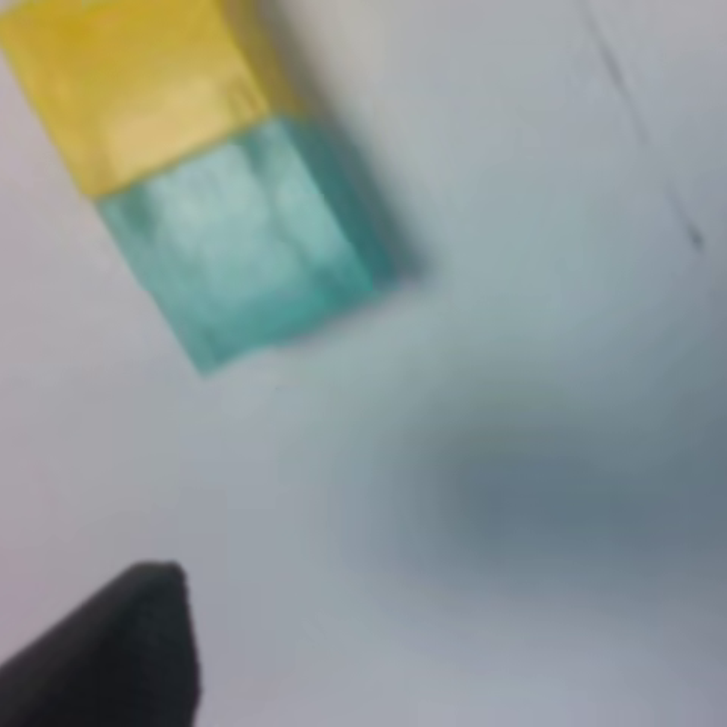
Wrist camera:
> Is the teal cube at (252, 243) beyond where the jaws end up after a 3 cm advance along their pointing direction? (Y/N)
Y
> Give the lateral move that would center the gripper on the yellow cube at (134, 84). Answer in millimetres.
Looks like 60 mm to the left.
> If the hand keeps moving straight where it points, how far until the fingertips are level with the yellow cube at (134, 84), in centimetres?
It's 7.3 cm.
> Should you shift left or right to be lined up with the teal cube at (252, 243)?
For the teal cube at (252, 243), it's left.
